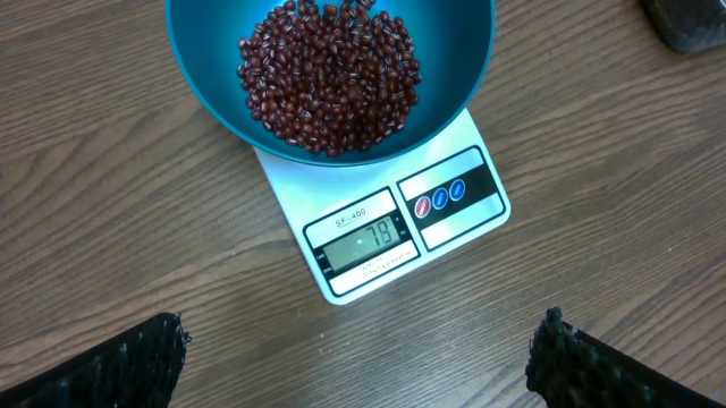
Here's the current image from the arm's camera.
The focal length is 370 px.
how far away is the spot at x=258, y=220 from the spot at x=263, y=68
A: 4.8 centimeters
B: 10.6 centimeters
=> B
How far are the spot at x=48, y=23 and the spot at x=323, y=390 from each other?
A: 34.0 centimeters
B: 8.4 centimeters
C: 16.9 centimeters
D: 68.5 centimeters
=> A
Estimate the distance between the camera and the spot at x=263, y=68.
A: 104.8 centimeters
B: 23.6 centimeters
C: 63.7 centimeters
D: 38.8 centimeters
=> B
